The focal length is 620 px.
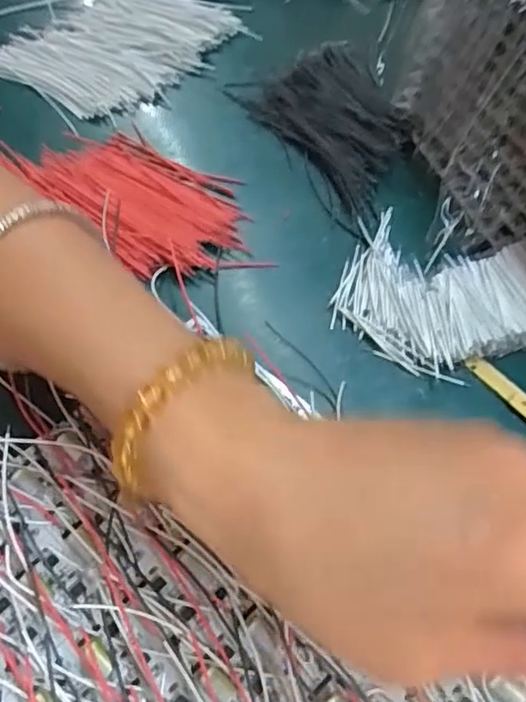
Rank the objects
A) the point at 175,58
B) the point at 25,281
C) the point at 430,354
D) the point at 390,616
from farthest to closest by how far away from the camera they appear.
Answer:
the point at 175,58
the point at 430,354
the point at 25,281
the point at 390,616

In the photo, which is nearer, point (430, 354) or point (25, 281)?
point (25, 281)

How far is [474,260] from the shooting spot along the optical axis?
0.306 m

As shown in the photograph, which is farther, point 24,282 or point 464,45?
point 464,45

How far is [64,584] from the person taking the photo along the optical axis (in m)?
0.217

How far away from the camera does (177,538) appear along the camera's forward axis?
0.719ft

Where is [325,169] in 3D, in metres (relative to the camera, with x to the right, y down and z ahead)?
(0.032, -0.093, 0.351)

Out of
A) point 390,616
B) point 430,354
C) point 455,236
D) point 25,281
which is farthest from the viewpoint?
point 455,236

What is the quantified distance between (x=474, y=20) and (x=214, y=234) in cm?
15.4

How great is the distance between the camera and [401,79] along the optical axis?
1.244 ft

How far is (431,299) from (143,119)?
0.196 metres

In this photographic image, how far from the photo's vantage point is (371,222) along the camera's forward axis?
33.0 centimetres

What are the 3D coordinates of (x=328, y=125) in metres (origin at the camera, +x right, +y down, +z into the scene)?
(0.034, -0.118, 0.360)

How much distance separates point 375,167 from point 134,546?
23.2 cm

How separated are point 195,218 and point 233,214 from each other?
0.021 metres

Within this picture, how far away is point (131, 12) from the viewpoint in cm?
41.6

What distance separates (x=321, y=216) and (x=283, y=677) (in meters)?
0.224

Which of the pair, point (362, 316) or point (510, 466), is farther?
point (362, 316)

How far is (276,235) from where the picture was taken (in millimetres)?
324

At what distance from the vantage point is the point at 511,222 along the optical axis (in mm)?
326

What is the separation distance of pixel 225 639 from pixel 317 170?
24.8cm

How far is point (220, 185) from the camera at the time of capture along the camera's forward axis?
342mm

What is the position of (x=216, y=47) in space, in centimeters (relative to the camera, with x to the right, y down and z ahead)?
(-3.0, -17.9, 40.6)
